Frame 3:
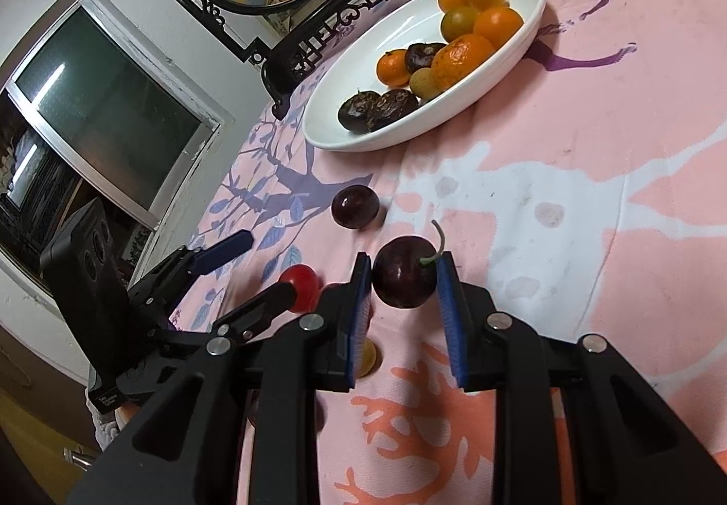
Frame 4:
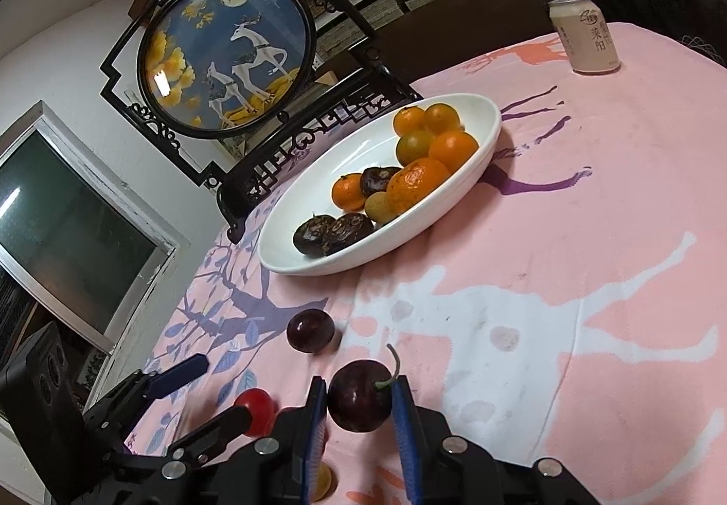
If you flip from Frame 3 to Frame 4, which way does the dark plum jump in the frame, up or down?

down

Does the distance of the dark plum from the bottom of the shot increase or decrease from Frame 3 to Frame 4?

decrease

